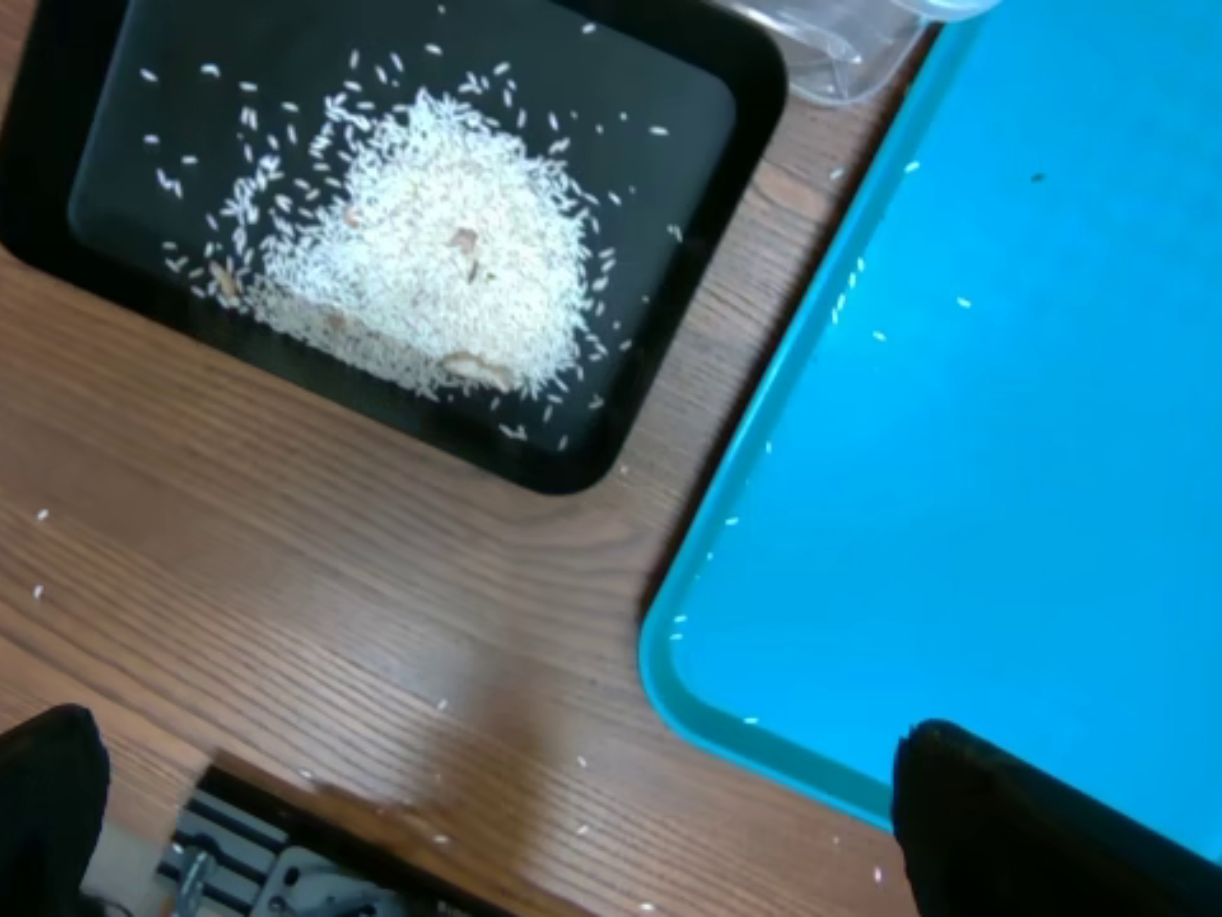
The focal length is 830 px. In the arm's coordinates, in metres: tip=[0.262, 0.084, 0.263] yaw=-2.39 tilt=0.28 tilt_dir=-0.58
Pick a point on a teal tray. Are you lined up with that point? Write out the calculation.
Teal tray: pixel (996, 551)
Spot straight below the gripper: (547, 429)
Offset right in the picture ~ 0.193 m
Offset up in the picture ~ -0.049 m
Picture right, in the arm's axes = (cos(yaw), sin(yaw)) = (cos(-2.39), sin(-2.39)) = (-0.731, -0.683)
Picture up, in the arm's axes = (-sin(yaw), cos(yaw)) = (0.683, -0.731)
Move = offset right * picture right + offset up * picture up = 0.193 * (-0.731, -0.683) + (-0.049) * (0.683, -0.731) = (-0.175, -0.096) m
New position = tip + move = (0.262, 0.084) + (-0.175, -0.096) = (0.087, -0.012) m
Distance to move = sqrt((-0.175)**2 + (-0.096)**2) = 0.200 m
Lined up (within 0.02 m)? 0.200 >= 0.02, so no
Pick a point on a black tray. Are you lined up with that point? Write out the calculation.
Black tray: pixel (673, 64)
Spot straight below the gripper: (547, 429)
Offset right in the picture ~ 0.047 m
Offset up in the picture ~ 0.146 m
Picture right, in the arm's axes = (cos(yaw), sin(yaw)) = (cos(-2.39), sin(-2.39)) = (-0.731, -0.683)
Picture up, in the arm's axes = (-sin(yaw), cos(yaw)) = (0.683, -0.731)
Move = offset right * picture right + offset up * picture up = 0.047 * (-0.731, -0.683) + 0.146 * (0.683, -0.731) = (0.065, -0.139) m
New position = tip + move = (0.262, 0.084) + (0.065, -0.139) = (0.327, -0.055) m
Distance to move = sqrt(0.065**2 + (-0.139)**2) = 0.153 m
Lined up (within 0.02 m)? 0.153 >= 0.02, so no
